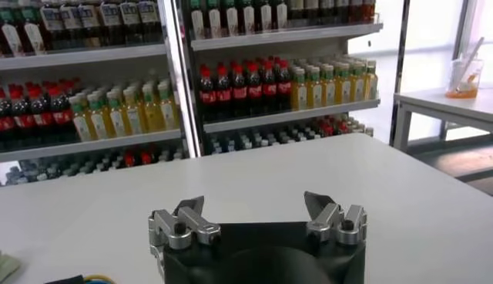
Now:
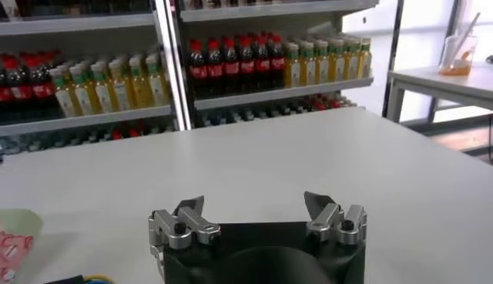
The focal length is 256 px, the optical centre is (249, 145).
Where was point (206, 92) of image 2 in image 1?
[215, 115]
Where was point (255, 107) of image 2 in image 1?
[263, 129]
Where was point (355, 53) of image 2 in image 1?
[361, 76]
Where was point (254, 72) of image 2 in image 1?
[262, 96]
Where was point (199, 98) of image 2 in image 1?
[208, 121]
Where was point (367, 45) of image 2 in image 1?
[372, 68]
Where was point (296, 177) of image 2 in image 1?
[300, 207]
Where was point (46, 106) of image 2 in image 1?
[64, 131]
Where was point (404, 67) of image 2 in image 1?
[410, 89]
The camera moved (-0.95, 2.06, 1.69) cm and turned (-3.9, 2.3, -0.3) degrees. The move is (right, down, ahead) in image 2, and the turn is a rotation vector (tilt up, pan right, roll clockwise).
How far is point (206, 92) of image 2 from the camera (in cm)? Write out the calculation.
Match in image 1: (215, 115)
Lens distortion: small
With the camera's turn undone = (215, 115) rotated by (3.9, -2.3, 0.3) degrees = (204, 97)
Disparity in y = 97 - 92 = 5 px, too small to triangulate
Depth by eye ≈ 113.3 cm
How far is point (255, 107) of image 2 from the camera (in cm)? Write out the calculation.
Match in image 1: (263, 129)
Lens distortion: small
With the camera's turn undone = (263, 129) rotated by (3.9, -2.3, 0.3) degrees = (253, 111)
Disparity in y = 111 - 107 = 4 px, too small to triangulate
Depth by eye ≈ 140.0 cm
